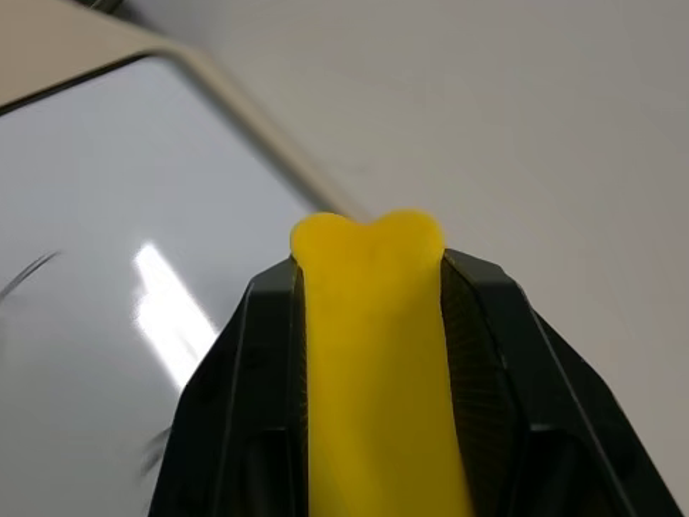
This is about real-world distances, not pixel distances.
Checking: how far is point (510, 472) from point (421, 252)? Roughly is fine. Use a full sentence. The vector from point (510, 472) to point (421, 252) has a length of 42 millimetres.
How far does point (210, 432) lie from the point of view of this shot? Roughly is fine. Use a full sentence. From the lens, point (210, 432) is about 62 millimetres away.
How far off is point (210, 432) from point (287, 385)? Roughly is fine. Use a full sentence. The segment joining point (287, 385) and point (210, 432) has a length of 10 millimetres.
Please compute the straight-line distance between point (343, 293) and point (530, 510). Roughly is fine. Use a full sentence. Taking depth into account, point (343, 293) and point (530, 510) are 42 millimetres apart.
